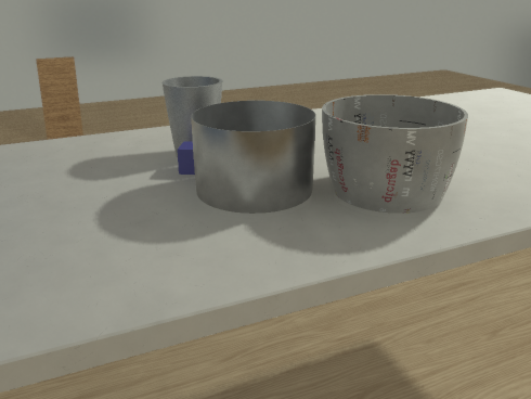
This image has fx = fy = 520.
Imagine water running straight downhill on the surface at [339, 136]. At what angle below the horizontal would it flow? around 86°
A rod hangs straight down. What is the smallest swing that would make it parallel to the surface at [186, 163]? around 0°
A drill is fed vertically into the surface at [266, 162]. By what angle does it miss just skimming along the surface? around 1°
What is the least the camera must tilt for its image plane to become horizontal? around 66°
